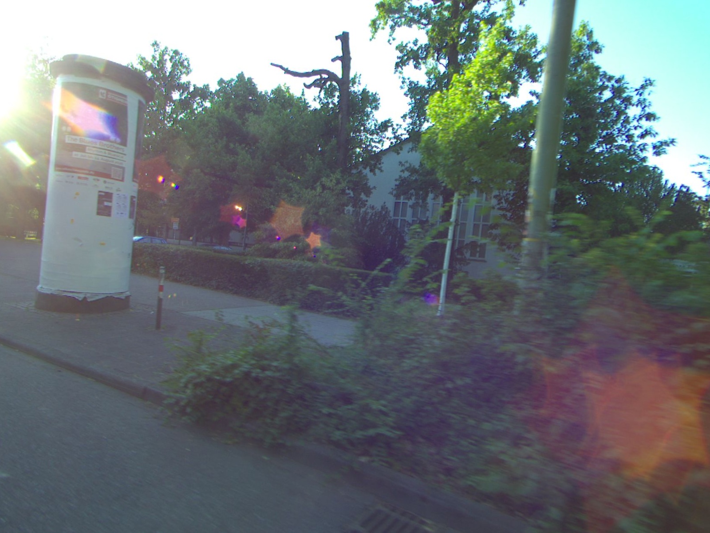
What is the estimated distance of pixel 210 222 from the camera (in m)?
37.4

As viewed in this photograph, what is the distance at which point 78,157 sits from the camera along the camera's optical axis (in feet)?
24.2

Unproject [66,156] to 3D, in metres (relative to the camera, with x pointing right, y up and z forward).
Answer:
(-4.87, 1.79, 7.39)

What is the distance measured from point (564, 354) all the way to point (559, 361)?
0.27 m

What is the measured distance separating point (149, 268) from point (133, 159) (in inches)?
308

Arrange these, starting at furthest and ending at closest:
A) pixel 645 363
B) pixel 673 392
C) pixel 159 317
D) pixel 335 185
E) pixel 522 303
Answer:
1. pixel 335 185
2. pixel 159 317
3. pixel 522 303
4. pixel 673 392
5. pixel 645 363

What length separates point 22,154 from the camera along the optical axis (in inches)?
1047

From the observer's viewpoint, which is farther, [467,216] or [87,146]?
[467,216]

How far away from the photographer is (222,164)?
2041 centimetres

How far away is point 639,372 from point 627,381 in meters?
0.16

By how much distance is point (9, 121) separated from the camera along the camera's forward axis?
24.4 m

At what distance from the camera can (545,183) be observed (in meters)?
5.03

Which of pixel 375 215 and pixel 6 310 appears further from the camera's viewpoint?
pixel 375 215

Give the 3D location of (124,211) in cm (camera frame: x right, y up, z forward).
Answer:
(-417, 96, 790)

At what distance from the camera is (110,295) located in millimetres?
7792

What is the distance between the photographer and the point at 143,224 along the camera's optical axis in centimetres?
4250

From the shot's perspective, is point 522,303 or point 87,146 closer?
point 522,303

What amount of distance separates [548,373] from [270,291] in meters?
9.39

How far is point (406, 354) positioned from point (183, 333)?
3814 mm

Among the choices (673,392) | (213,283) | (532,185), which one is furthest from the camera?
(213,283)

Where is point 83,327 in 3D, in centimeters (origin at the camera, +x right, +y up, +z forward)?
(-417, -90, 667)

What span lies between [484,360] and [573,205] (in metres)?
14.8

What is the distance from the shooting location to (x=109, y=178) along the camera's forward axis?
25.0ft
